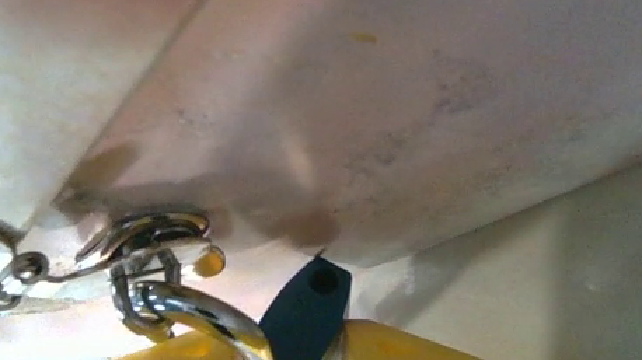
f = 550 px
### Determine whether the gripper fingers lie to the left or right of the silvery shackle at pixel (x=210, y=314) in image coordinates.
Right

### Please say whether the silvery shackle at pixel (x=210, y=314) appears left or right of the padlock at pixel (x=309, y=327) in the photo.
Left

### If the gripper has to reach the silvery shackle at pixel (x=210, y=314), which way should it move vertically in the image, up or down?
Up

